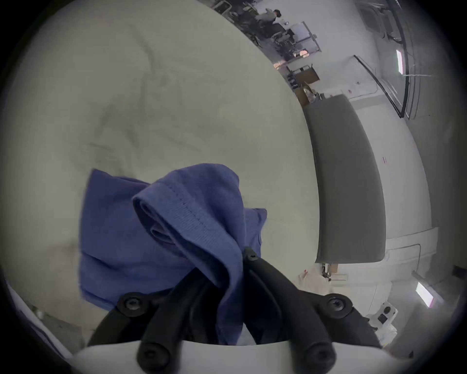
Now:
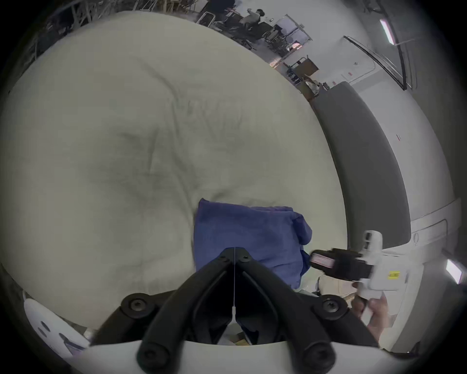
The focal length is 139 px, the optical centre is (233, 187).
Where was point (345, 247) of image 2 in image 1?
[315, 256]
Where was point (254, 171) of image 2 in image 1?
[224, 162]
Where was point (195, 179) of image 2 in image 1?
[148, 159]
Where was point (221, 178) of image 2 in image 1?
[180, 163]
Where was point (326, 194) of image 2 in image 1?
[302, 201]
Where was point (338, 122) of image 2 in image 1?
[327, 132]
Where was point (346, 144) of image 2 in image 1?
[331, 155]
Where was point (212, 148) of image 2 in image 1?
[178, 127]
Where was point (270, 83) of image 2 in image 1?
[266, 77]
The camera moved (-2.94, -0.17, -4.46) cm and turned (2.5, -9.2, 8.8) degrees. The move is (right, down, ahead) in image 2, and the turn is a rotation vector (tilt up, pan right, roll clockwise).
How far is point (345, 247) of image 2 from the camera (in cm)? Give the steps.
Same point in image 1: (315, 256)
Lens distortion: too large to triangulate
Depth by eye ~ 65.1 cm
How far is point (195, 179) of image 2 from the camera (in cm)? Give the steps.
Same point in image 1: (148, 159)
Lens distortion: too large to triangulate
Depth by eye ~ 22.8 cm
